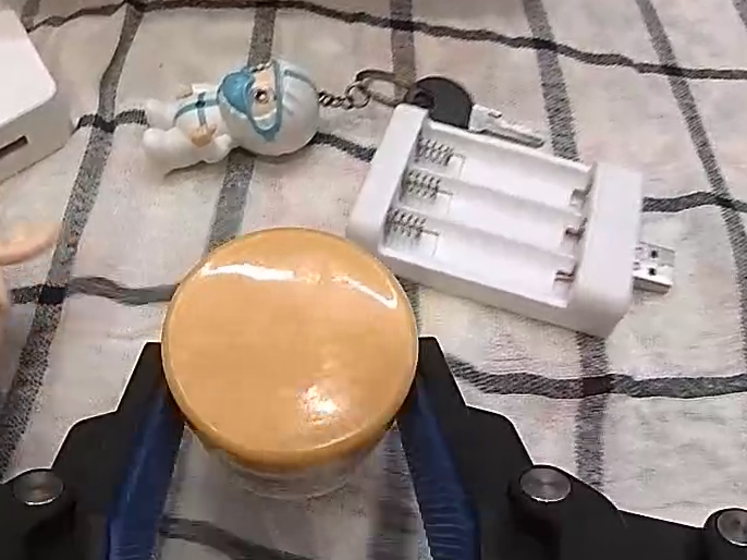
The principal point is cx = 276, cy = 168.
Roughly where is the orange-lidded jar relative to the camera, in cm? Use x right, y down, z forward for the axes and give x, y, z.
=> [0.0, 2.5, 9.9]
